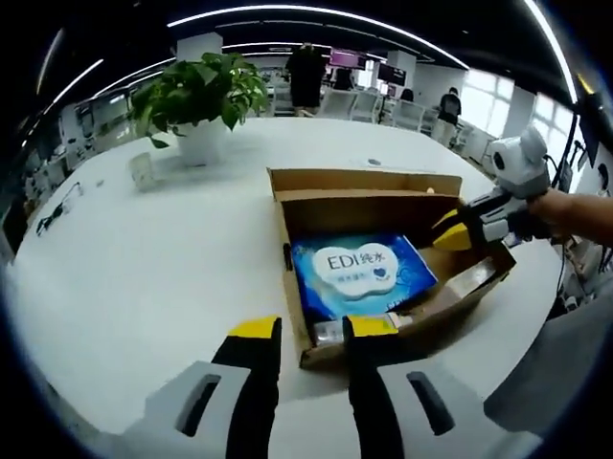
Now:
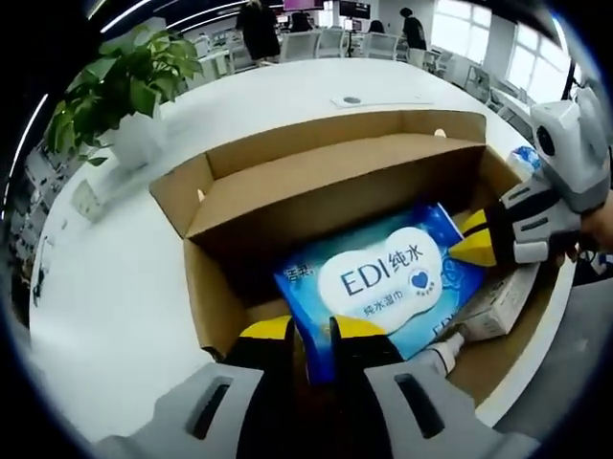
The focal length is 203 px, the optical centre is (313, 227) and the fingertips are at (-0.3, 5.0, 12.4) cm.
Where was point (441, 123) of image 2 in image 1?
[433, 184]
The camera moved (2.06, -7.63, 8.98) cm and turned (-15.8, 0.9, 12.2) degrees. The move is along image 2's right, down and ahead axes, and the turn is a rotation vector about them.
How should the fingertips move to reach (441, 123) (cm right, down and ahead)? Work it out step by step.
In image 1: (433, 184)
Lens distortion: too large to triangulate
Depth: about 20.3 cm
Right of the camera: about 16.9 cm
Down from the camera: about -13.7 cm
Offset = (right, down, depth) - fingertips = (16.9, -13.7, 20.3) - (-0.3, 5.0, 12.4) = (17.2, -18.7, 7.9) cm
Is that point where the fingertips would close? no
